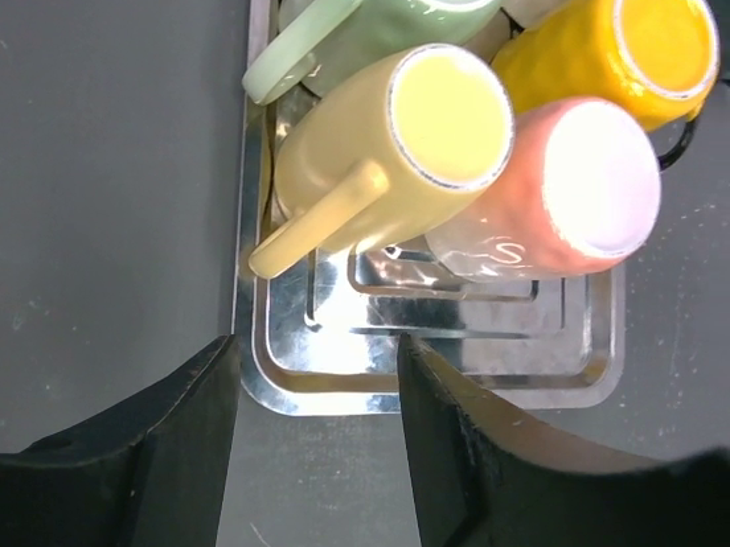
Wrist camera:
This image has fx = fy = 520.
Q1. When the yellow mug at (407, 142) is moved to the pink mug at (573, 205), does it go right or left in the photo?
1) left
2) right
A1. 2

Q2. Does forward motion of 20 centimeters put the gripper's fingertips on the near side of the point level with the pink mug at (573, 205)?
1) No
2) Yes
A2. 1

